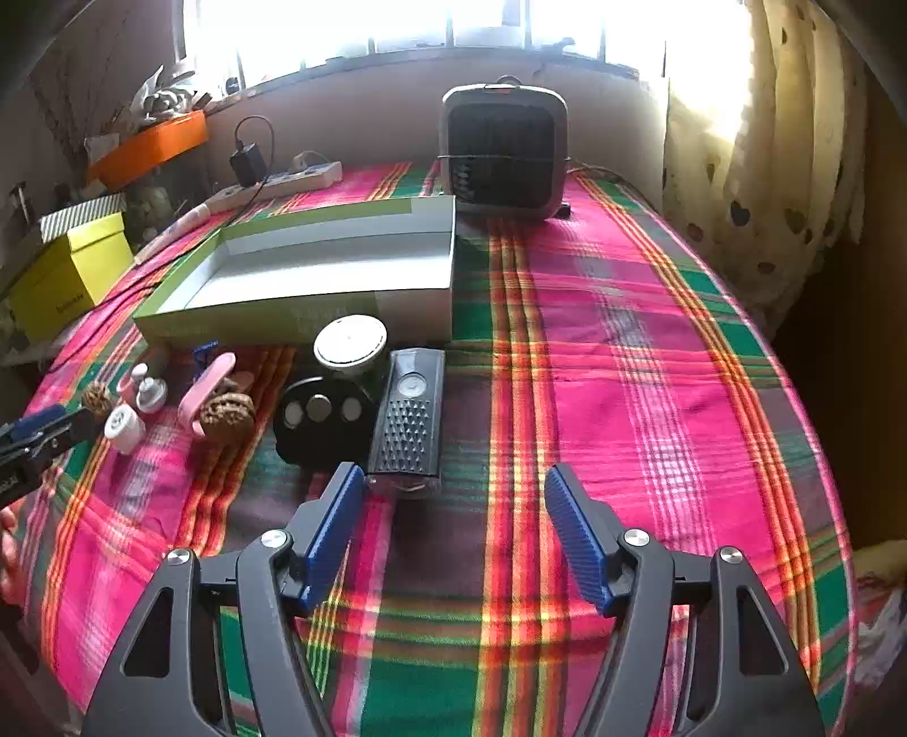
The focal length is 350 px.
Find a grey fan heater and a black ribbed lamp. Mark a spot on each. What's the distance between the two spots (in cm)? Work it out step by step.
Grey fan heater: pixel (504, 153), depth ≈ 25.4 cm
Black ribbed lamp: pixel (408, 414), depth ≈ 13.5 cm
Gap in the image plane ≈ 21.9 cm
Depth gap = 25.4 - 13.5 = 11.9 cm
Total distance = √(gap in the image plane² + depth gap²) = √(21.9² + 11.9²) = 24.9 cm
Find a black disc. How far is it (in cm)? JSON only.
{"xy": [323, 417], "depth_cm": 13.5}
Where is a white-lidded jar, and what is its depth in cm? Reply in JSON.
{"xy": [350, 349], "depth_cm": 14.7}
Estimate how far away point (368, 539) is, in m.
0.12
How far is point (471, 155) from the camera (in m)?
0.26
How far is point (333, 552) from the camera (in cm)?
8.1
